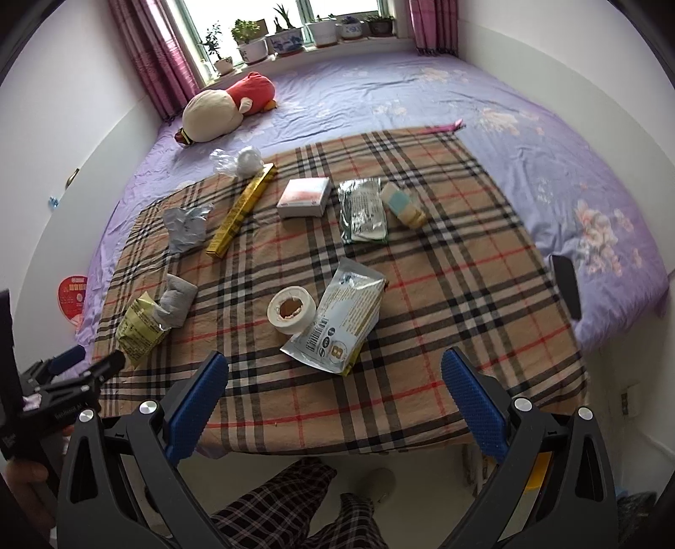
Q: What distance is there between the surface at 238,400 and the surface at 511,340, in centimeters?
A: Close to 22.7 cm.
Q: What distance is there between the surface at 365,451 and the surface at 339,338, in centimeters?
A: Close to 8.7 cm.
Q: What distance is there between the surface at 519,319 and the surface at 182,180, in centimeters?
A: Close to 110.8 cm.
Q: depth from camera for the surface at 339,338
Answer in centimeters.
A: Roughly 18.1 cm.
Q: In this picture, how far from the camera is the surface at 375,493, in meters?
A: About 0.623 m from the camera.
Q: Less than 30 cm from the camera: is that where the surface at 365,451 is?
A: Yes
